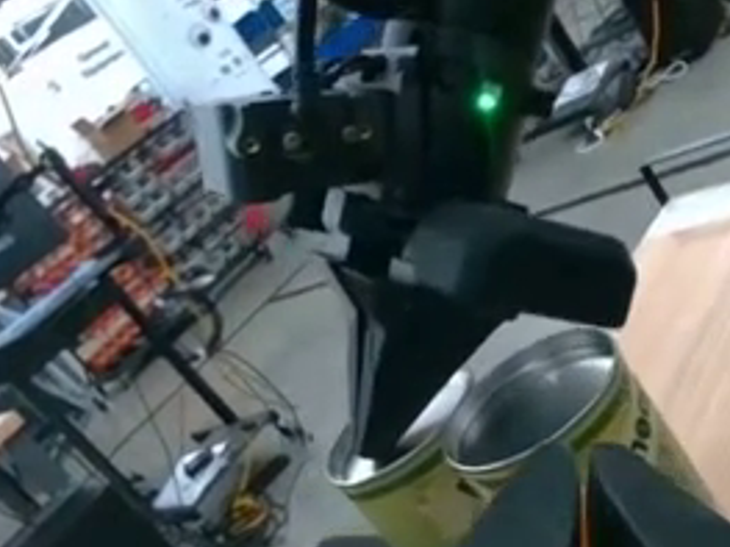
What depth does the camera see pixel <259, 531> at, in cm? Just the number. -> 307
depth of pixel <681, 287>
Measure in cm. Just the number. -> 49
Which is closest to the camera between pixel <456, 515> and pixel <192, 415>? -> pixel <456, 515>
Along the viewing direction, how far away is pixel <148, 279>, in cm? Just the number. -> 385
Work out how far pixel <456, 515> is from pixel <148, 279>. Measure in cm. Just the number. -> 364
